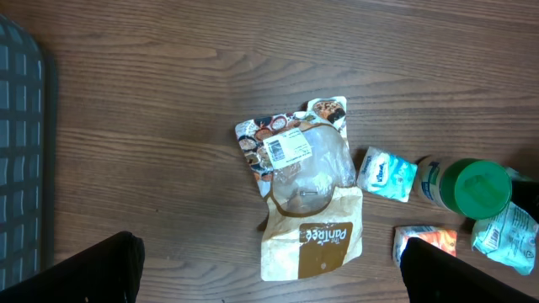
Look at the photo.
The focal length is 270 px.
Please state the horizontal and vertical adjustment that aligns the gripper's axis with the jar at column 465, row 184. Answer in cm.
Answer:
The alignment correction needed for the jar at column 465, row 184 in the gripper's own frame is 21.1 cm to the right and 8.9 cm down.
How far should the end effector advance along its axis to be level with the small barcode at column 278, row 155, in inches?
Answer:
8.3 in.
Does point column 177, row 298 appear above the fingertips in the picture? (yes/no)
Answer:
No.
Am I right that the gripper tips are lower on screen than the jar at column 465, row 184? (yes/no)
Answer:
Yes.
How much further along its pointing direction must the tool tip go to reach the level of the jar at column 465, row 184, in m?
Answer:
That'd be 0.178 m.
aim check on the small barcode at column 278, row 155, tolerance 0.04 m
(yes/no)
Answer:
no
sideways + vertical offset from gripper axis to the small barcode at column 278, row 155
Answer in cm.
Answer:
Move the gripper 0.9 cm to the right and 7.0 cm down.
